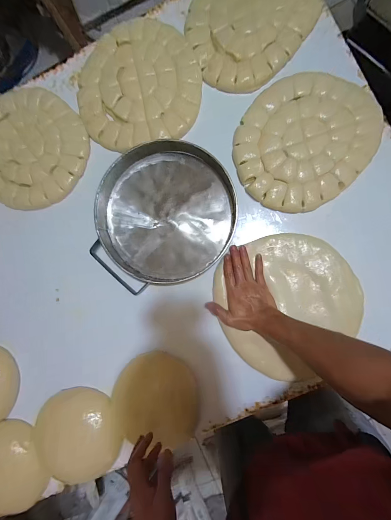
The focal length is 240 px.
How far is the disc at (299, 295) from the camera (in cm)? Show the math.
Opposite edges: (212, 298), (364, 299)
Actual size ≈ 33.8 cm
Size in pixels = √((364 - 212)² + (299 - 298)²) = 152 px
Distance = focal length · actual size / size in pixels = 240 · 33.8 / 152 = 53.4 cm
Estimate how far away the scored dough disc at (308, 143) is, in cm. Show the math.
Opposite edges: (232, 140), (381, 140)
Actual size ≈ 33.6 cm
Size in pixels = 381 - 232 = 149 px
Distance = focal length · actual size / size in pixels = 240 · 33.6 / 149 = 54.1 cm
